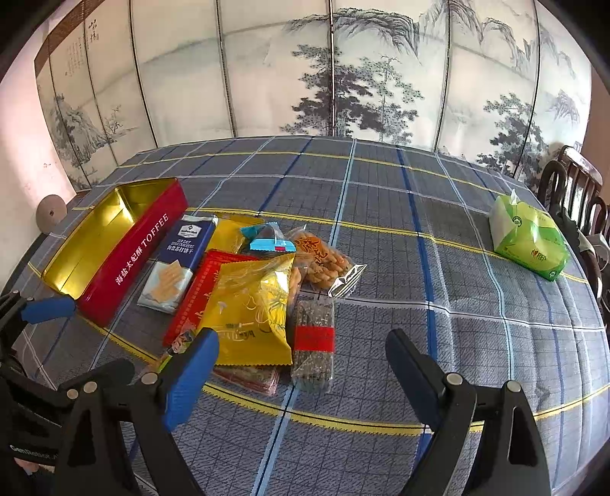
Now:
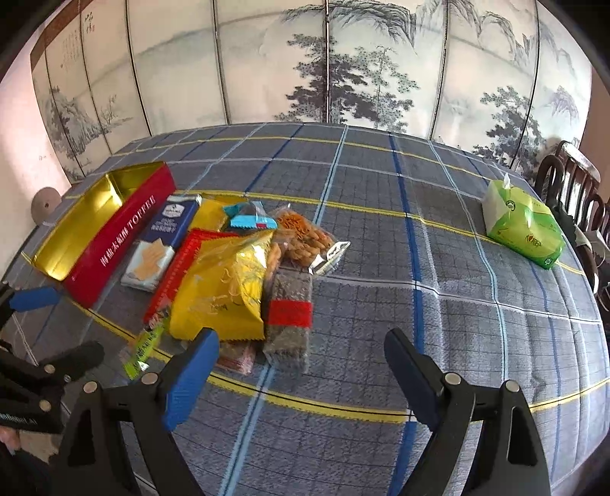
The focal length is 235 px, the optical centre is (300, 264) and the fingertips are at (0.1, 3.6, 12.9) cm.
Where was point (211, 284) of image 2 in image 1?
[236, 311]
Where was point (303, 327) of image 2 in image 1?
[328, 352]
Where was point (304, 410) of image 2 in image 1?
[327, 427]
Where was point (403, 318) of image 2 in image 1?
[417, 337]
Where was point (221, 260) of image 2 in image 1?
[245, 286]
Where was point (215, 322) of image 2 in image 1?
[242, 349]
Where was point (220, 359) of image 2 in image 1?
[247, 382]
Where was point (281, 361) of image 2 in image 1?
[306, 383]
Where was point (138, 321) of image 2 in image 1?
[159, 343]
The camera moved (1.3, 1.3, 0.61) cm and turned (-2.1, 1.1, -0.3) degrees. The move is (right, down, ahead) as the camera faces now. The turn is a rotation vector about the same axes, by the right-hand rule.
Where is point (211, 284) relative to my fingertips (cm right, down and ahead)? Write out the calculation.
Match in image 1: (236, 311)
Lens distortion: too large to triangulate
Depth by eye ≈ 15.0 cm
Right of the camera ≈ -6.0 cm
Down from the camera ≈ 1.4 cm
From the fingertips = (right, down, depth) - fingertips = (-6.0, 1.4, 15.0) - (0.1, 3.6, 12.9) = (-6.1, -2.2, 2.1) cm
If I closed now, would that point be between the fingertips? no
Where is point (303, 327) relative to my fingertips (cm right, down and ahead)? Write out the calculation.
Match in image 1: (328, 352)
Lens distortion: small
Corrected for the turn = (328, 352) rotated by (2.1, -1.1, 0.3) degrees = (323, 342)
Disparity in x = 323 - 303 = 20 px
Pixels from centre = 323 - 300 = 23 px
Depth = (focal length * move right - pixels from centre * move ahead) / disparity = (235 * 1.3 - 23 * 0.61) / 20 = (305.5 - 14.03) / 20 = 291.47 / 20 = 14.6 cm
Right of the camera = (x - centre x) * depth / focal length = (303 - 300) * 14.6 / 235 = 0.2 cm
Down from the camera = (y - centre y) * depth / focal length = (327 - 264) * 14.6 / 235 = 3.9 cm
From the fingertips = (right, down, depth) - fingertips = (0.2, 3.9, 14.6) - (0.1, 3.6, 12.9) = (0.1, 0.3, 1.7) cm
If I closed now, would that point be between the fingertips? no
